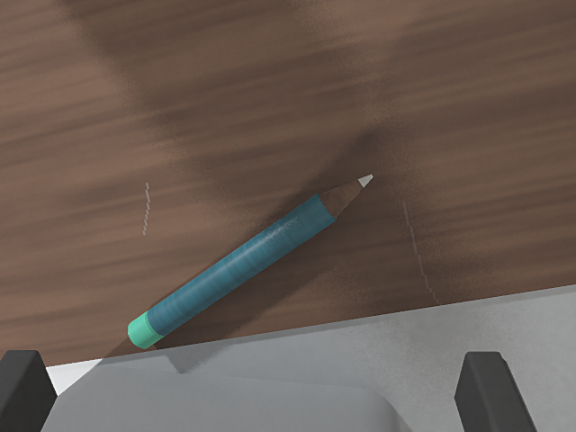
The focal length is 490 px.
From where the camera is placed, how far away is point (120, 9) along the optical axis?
15.7cm

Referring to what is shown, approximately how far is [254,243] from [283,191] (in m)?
0.019

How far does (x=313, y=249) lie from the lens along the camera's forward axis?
0.519ft

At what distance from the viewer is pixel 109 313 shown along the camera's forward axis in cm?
17.2

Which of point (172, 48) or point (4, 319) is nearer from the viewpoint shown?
point (172, 48)

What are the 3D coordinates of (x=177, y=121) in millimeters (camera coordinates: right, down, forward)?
(-35, -31, 159)

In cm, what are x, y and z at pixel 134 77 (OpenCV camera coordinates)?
(-4.9, -4.5, 15.9)

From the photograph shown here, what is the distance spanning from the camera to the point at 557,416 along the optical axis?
0.156 m

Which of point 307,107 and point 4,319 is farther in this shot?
point 4,319

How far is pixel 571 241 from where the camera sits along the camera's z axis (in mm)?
146

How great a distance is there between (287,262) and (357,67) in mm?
64

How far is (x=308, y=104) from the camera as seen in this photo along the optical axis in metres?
0.152

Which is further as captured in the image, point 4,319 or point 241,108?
point 4,319

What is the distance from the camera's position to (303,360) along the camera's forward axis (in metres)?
0.166

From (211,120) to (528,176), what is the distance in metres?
0.098

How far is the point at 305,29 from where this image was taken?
14.9 centimetres
